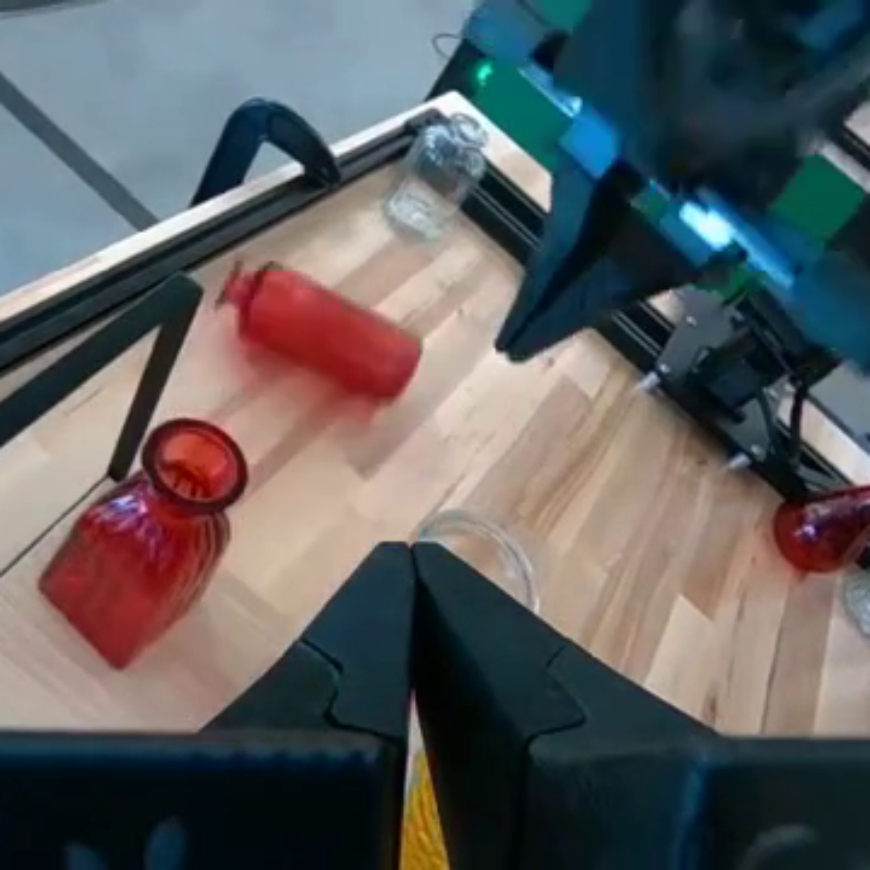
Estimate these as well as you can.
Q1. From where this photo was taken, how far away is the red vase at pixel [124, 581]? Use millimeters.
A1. 297mm

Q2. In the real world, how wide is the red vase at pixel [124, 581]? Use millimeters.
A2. 52mm

